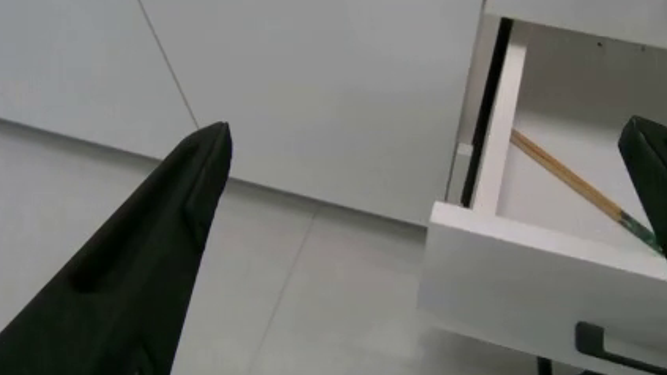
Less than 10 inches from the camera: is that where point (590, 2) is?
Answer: no
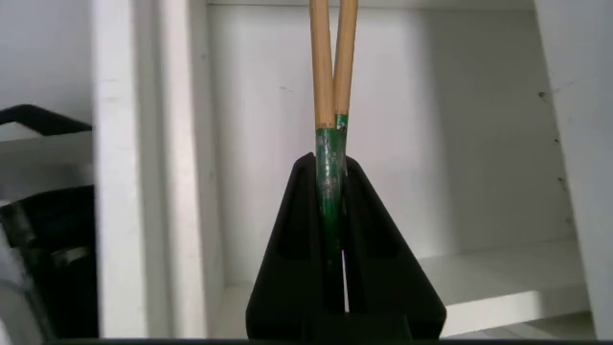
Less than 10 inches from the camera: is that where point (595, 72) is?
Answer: yes
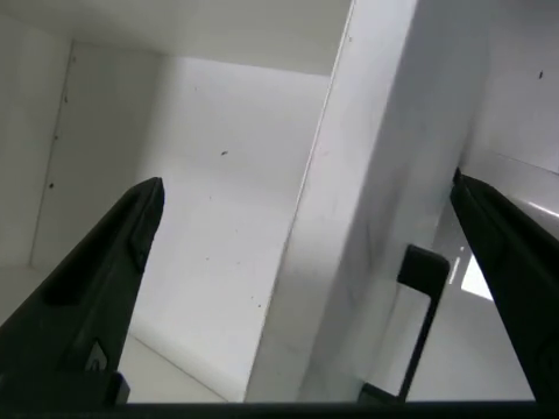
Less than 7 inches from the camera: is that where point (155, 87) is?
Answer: no
